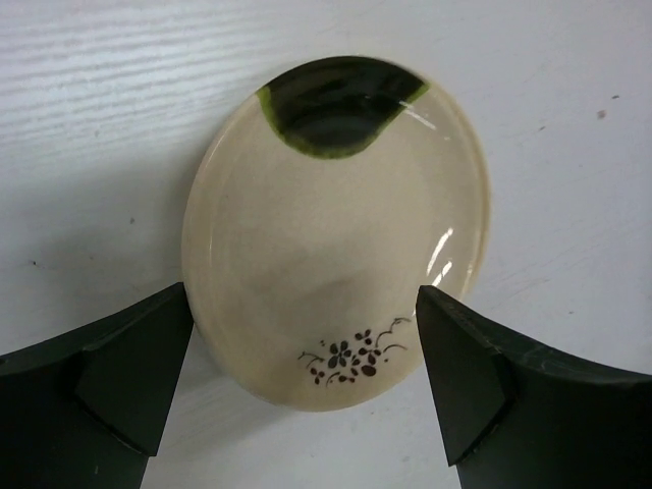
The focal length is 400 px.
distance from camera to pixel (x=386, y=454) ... 246 mm
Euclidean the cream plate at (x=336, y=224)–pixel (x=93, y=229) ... 103 mm
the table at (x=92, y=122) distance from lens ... 143 mm
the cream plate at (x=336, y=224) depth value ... 193 mm
